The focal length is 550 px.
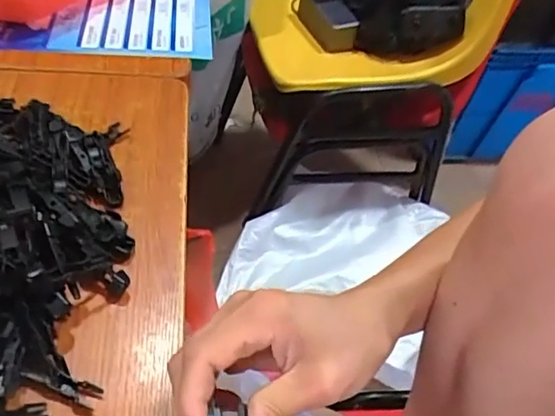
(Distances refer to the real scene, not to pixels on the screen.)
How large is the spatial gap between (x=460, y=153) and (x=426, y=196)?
1.270ft

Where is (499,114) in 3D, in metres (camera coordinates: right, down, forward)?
(0.494, -0.210, 1.375)

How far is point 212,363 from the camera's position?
9.46 inches

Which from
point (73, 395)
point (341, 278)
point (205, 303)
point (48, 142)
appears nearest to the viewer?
point (73, 395)

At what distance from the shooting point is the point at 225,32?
983 millimetres

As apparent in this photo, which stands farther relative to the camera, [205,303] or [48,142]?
[205,303]

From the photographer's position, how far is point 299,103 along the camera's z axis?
896 mm

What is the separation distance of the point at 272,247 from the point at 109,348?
26.81 inches

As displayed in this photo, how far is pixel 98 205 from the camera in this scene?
0.384 metres

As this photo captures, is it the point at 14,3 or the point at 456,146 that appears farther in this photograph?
the point at 456,146

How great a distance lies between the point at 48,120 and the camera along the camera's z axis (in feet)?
1.367

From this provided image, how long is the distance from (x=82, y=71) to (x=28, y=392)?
31.2 cm

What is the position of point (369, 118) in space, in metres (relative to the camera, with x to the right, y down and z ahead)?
(0.143, -0.146, 0.948)

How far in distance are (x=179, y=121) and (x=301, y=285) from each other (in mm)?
538

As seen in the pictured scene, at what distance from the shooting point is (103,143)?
425mm

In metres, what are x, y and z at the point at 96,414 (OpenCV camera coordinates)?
(-0.102, 0.118, 0.293)

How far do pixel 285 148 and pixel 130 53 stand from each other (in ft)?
1.413

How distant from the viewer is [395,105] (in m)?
0.948

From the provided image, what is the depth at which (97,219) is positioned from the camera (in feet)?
1.179

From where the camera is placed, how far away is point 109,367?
1.029 feet

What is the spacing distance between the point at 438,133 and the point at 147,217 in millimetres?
740

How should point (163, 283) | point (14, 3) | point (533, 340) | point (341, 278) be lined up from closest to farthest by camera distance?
point (533, 340) → point (163, 283) → point (14, 3) → point (341, 278)
